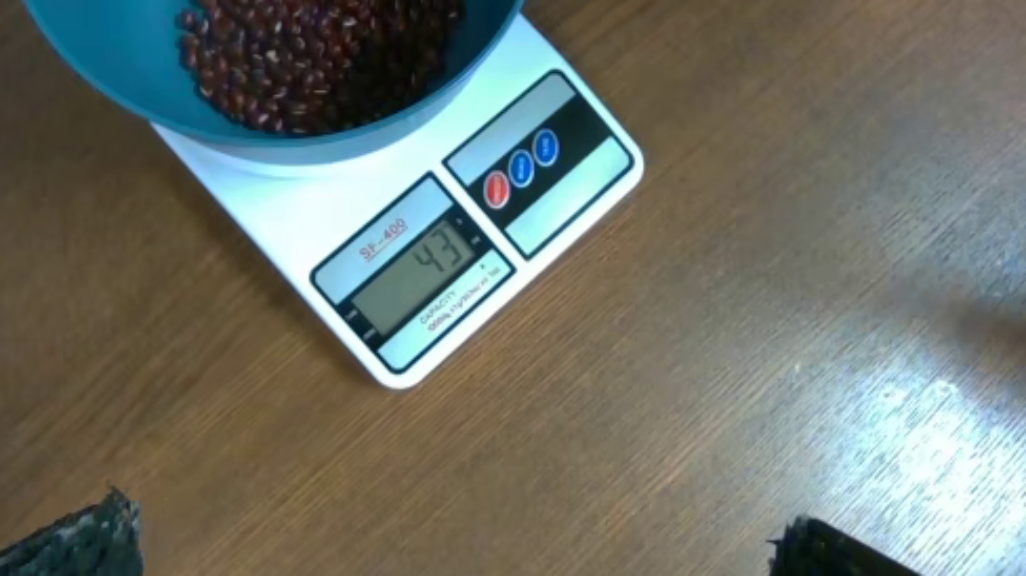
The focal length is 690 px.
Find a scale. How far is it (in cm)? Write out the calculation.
Position in the image: (413, 232)
Endpoints: (276, 265), (538, 34)
Apparent size = sqrt((538 - 276)^2 + (265 - 34)^2) = 349 px
Actual size: about 15.1 cm
Depth = focal length * actual size / apparent size = 690 * 15.1 / 349 = 29.9 cm
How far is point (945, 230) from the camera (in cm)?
32.6
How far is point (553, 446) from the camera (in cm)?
29.8
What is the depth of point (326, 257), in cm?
28.0
